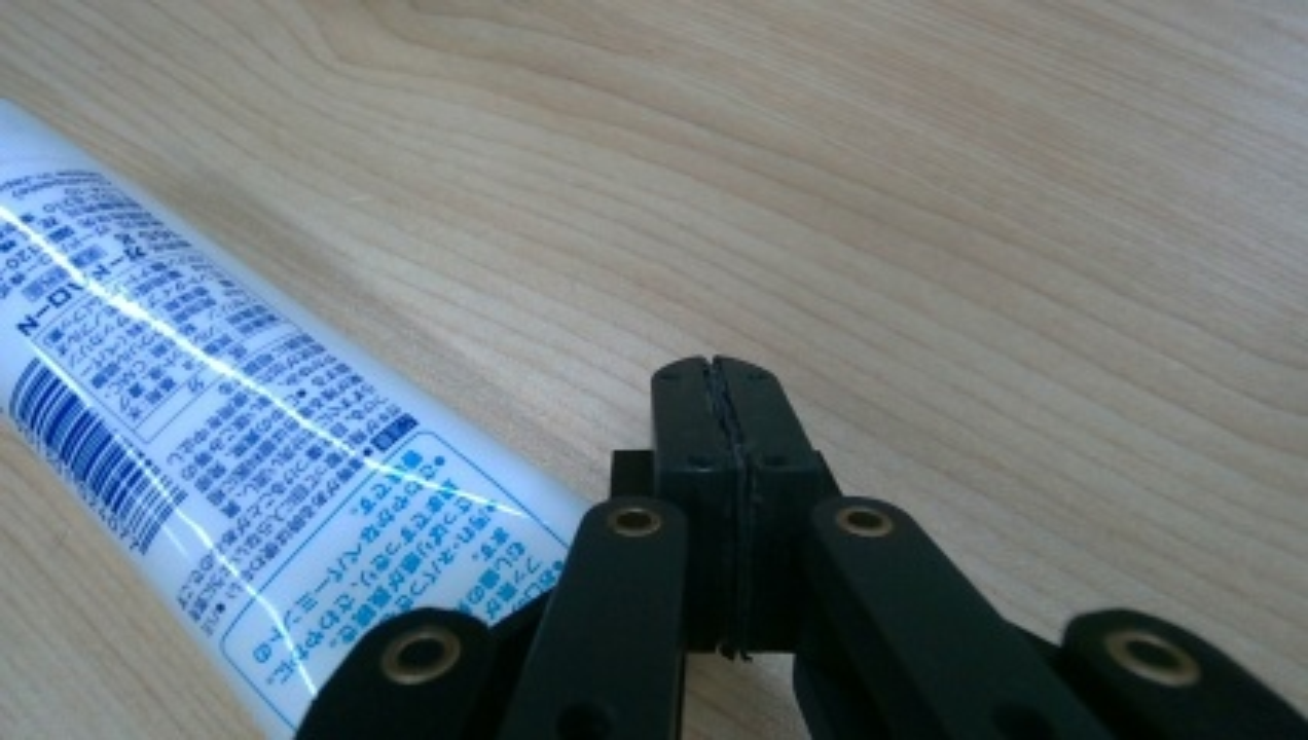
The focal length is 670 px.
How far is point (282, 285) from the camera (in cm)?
14.1
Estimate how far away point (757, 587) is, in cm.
7.6
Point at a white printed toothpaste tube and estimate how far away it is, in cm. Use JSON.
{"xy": [310, 504], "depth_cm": 9.4}
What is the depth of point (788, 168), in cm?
15.1
